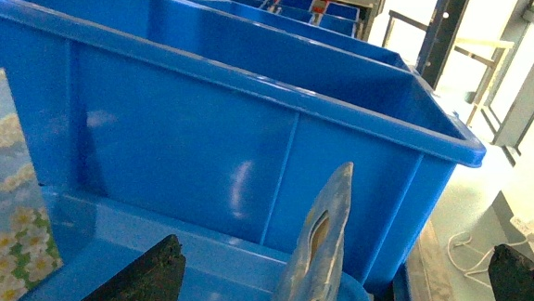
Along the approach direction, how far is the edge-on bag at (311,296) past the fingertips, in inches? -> approximately 0.5 in
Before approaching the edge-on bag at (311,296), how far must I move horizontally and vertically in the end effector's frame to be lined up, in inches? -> 0.3 in left, 1.4 in down
